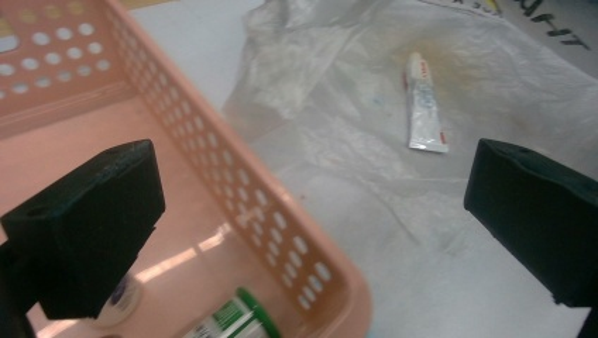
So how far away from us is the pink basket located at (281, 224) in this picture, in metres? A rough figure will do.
0.14 m
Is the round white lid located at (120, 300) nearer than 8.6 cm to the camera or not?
Nope
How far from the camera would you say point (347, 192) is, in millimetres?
238 mm
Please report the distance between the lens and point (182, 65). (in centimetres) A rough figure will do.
30 cm
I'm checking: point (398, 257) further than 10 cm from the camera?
Yep
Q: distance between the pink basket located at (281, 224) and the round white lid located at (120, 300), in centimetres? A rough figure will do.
9 cm
